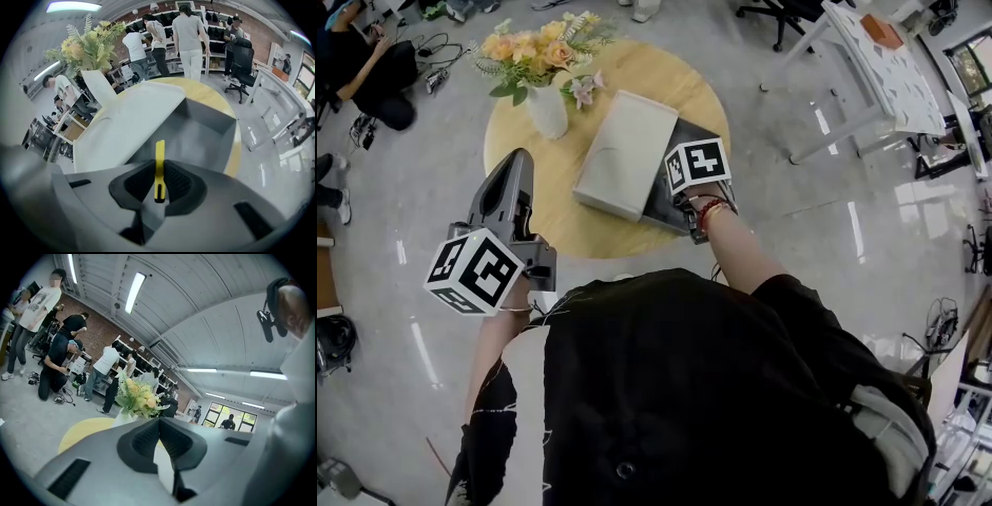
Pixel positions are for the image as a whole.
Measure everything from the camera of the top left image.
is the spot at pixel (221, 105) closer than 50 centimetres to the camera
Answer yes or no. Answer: yes
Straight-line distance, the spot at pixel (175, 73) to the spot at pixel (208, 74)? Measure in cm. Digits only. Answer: 108.9
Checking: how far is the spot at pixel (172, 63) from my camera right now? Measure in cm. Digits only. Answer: 175.3
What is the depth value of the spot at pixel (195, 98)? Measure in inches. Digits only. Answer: 9.6
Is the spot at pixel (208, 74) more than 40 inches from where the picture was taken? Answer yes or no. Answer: yes
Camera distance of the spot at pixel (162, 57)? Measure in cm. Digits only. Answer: 108.1
